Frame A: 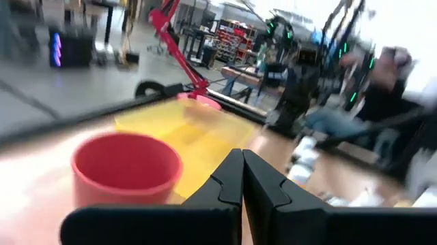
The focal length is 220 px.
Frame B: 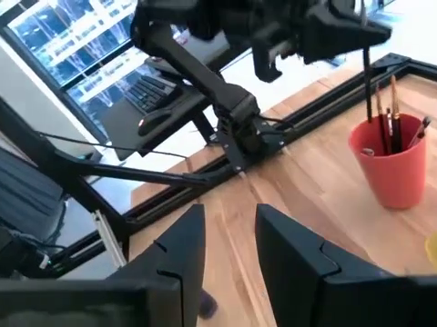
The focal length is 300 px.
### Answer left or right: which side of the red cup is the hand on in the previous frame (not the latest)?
Right.

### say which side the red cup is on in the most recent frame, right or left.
Right.

